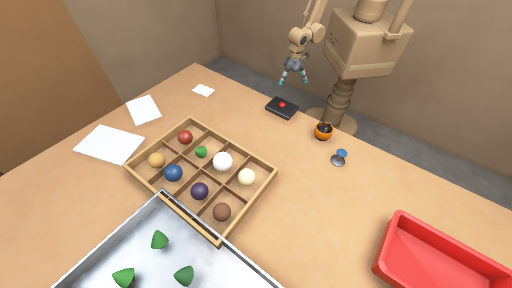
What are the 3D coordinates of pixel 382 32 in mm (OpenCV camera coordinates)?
(660, -581, 1140)

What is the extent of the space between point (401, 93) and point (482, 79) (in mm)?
511

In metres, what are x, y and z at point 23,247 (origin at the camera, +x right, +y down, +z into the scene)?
(-0.827, 0.368, 0.777)

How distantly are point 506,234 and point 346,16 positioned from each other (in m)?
1.24

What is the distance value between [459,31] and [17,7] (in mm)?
2716

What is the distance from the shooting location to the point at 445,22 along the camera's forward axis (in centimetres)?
151.7

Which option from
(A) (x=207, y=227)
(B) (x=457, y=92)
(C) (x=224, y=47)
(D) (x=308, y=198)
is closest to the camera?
(A) (x=207, y=227)

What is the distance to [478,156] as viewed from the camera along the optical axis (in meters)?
1.93

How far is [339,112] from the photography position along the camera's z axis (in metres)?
1.71

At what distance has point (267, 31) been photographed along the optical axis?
7.878 ft

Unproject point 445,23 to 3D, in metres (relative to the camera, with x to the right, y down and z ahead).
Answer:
(1.318, -0.838, 1.520)

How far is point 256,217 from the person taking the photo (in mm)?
859

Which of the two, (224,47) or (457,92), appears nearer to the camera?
(457,92)

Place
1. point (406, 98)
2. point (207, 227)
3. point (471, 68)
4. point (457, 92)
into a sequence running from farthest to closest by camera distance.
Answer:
point (406, 98) → point (457, 92) → point (471, 68) → point (207, 227)

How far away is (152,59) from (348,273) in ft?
8.06

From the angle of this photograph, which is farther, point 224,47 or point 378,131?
point 224,47

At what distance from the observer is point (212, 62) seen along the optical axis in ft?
9.79

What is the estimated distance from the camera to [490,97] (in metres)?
1.63

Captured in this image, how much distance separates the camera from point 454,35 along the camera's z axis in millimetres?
1531

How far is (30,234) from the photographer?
2.642ft

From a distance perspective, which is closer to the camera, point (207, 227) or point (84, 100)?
point (207, 227)

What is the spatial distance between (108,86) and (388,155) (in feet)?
6.70

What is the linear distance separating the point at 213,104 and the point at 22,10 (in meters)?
1.16
